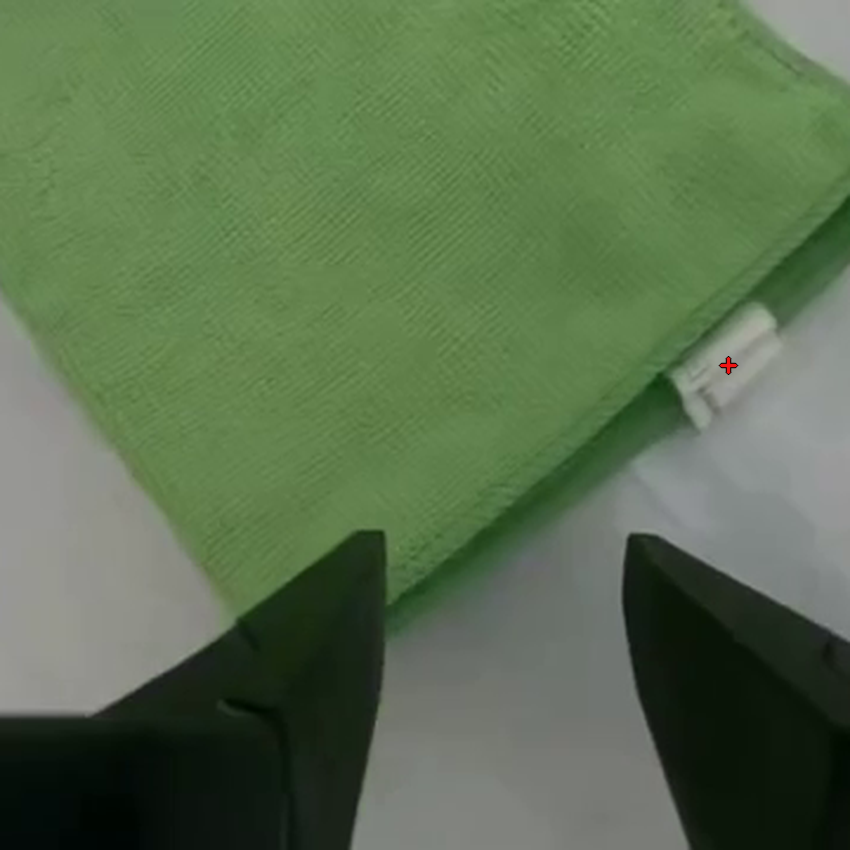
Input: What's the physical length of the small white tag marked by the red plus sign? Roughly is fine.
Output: Around 0.02 meters.
